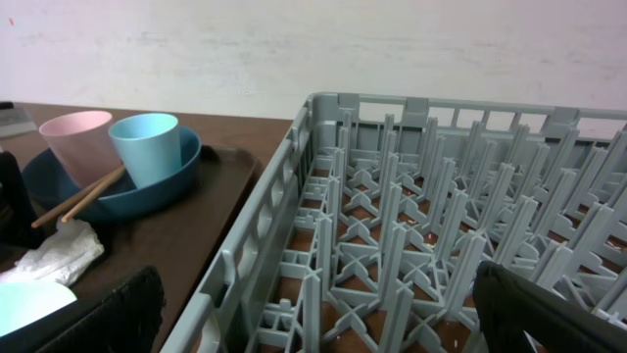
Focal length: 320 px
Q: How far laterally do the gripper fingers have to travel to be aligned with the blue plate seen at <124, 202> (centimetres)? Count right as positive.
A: -19.9
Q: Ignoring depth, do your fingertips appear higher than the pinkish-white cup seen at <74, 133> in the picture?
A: No
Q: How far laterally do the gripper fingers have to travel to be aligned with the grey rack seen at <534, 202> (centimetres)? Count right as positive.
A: +18.0
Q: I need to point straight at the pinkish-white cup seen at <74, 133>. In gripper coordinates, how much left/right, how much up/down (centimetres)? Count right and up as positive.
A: -26.5, -3.3
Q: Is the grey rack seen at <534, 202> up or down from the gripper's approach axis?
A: down
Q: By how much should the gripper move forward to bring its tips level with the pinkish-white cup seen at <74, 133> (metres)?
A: 0.265
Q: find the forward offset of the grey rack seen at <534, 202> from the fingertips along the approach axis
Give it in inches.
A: 6.0
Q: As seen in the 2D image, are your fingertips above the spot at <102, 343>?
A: Yes
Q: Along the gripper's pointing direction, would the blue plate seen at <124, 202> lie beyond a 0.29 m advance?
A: No
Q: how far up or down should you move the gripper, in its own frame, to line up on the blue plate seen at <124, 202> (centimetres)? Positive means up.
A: -9.5
